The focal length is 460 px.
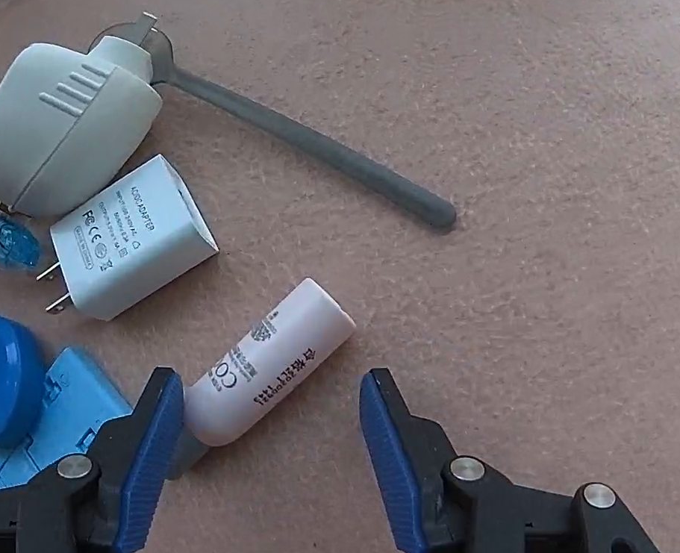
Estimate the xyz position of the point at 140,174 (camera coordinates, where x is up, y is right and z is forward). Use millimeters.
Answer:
(32, -62, 134)

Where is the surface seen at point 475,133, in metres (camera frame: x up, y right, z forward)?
(0.050, 0.049, 0.153)

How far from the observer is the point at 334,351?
0.423ft

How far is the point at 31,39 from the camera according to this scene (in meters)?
0.190

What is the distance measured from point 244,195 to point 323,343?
6.1 centimetres

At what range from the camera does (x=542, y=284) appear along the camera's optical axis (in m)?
0.139

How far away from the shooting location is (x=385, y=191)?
14.8 cm

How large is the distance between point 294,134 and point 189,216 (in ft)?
0.159

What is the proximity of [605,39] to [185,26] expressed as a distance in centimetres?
19.0

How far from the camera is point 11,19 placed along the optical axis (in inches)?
7.84

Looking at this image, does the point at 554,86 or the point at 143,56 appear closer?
the point at 143,56

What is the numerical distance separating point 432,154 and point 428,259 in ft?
0.123

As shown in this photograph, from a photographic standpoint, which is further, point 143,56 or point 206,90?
point 206,90

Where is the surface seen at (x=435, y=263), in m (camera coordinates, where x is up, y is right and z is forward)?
(0.004, 0.030, 0.143)

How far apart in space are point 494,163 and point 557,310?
0.053 m

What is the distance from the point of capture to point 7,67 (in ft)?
0.612

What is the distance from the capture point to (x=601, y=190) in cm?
14.5

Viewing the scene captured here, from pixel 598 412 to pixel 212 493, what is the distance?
0.409ft

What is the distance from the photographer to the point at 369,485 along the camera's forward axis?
0.127 metres

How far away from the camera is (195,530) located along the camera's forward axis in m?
0.126

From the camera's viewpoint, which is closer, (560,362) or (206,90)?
(560,362)
